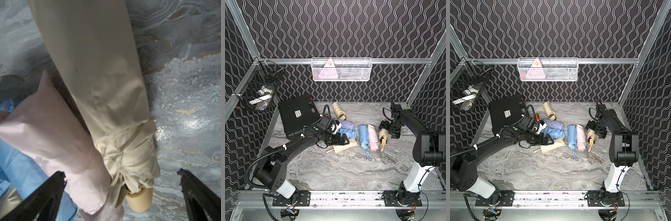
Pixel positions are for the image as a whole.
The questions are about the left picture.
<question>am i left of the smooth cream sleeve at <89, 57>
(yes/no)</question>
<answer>No.</answer>
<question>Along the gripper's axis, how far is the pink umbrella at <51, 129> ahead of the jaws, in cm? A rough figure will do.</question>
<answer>It's 4 centimeters.</answer>
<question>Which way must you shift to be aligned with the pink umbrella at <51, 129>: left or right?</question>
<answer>For the pink umbrella at <51, 129>, it's left.</answer>
